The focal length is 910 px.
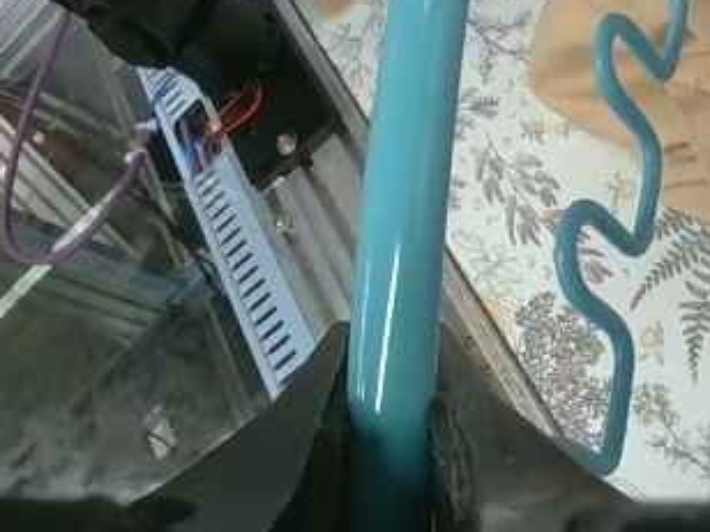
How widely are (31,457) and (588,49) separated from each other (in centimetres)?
45.6

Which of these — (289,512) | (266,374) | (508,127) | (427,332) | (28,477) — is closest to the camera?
(289,512)

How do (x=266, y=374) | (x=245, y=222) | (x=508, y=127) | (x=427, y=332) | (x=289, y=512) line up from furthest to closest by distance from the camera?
(x=245, y=222) > (x=266, y=374) > (x=508, y=127) > (x=427, y=332) > (x=289, y=512)

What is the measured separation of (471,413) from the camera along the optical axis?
102 mm

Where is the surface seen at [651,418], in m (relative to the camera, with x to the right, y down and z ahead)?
(0.128, 0.065, 0.387)

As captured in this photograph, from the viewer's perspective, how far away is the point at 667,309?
397 millimetres

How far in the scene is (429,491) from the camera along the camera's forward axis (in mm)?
104

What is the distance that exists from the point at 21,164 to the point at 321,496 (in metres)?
0.735

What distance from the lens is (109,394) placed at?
59.5 centimetres

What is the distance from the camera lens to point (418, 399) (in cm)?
10.6

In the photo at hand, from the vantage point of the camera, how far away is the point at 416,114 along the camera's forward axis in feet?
0.366

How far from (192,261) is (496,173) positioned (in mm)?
219

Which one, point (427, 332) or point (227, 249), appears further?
point (227, 249)

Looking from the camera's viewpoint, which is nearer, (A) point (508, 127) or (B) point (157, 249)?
(A) point (508, 127)

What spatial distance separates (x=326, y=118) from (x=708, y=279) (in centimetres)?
25.0

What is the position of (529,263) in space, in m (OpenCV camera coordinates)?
(0.086, -0.001, 0.444)

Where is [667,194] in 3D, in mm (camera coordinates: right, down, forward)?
(141, -32, 401)

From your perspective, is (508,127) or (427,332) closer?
(427,332)

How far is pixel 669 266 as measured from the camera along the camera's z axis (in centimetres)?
40.2

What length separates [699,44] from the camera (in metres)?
0.347

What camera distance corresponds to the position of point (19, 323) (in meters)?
0.686

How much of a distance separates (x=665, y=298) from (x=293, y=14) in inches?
12.88

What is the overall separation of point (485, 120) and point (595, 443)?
0.183 m
